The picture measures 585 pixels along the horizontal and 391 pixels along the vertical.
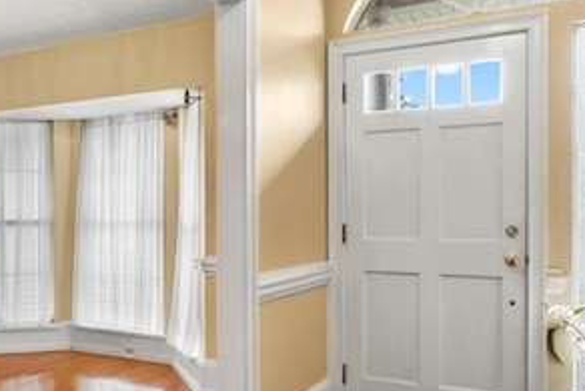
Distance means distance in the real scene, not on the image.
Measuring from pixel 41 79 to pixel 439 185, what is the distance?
3299 mm

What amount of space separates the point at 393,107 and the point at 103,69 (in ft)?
7.63

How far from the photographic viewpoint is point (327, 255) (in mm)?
3362

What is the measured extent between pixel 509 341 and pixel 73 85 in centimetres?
355

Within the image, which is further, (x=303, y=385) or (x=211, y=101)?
(x=211, y=101)

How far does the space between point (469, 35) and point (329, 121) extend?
0.85m

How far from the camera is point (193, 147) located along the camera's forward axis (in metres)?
4.32

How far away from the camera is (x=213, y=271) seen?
388cm

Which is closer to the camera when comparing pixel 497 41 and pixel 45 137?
pixel 497 41

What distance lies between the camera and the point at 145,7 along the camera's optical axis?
395cm

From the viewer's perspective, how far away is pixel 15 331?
489 cm

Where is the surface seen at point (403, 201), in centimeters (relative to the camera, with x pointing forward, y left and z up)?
(326, -59, -3)

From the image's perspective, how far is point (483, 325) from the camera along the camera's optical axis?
312 cm

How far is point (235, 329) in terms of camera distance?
2477 mm

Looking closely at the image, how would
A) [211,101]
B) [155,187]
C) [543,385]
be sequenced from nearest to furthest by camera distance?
[543,385]
[211,101]
[155,187]

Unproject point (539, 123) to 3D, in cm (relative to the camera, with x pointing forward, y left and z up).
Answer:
(299, -120, 35)

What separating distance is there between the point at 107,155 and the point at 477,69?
3196mm

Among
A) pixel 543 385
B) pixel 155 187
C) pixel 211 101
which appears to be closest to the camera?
pixel 543 385

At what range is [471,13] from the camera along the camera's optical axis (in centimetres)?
317

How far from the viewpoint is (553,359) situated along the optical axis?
9.81 feet

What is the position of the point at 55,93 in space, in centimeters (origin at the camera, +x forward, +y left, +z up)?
(451, 194, 83)

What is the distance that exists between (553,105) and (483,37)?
0.49 metres

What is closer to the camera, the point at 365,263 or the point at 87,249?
the point at 365,263
